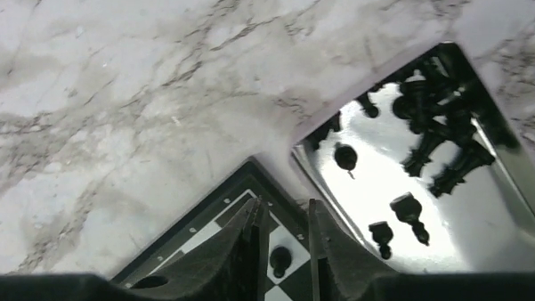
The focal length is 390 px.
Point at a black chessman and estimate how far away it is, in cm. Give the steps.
Position in the image: (381, 231)
Opposite edges: (376, 222), (391, 254)
Apparent size = √((391 - 376)² + (254 - 222)²) = 35 px
Physical size ≈ 2.6 cm
Distance from the camera = focal length · physical size / apparent size = 390 · 2.6 / 35 = 29.0 cm
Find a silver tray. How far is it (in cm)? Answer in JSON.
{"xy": [497, 226], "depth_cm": 27.7}
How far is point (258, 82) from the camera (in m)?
0.256
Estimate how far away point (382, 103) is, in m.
0.258
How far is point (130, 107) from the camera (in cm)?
25.9
